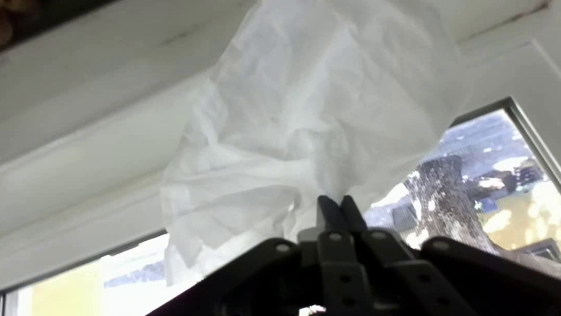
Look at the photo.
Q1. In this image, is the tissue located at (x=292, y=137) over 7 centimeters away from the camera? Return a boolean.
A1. true

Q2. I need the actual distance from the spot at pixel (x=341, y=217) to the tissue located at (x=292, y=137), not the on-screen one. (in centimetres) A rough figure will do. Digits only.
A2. 4

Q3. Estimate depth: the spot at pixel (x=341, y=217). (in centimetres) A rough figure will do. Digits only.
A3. 14

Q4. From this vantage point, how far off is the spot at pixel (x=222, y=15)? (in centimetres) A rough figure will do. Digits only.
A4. 30

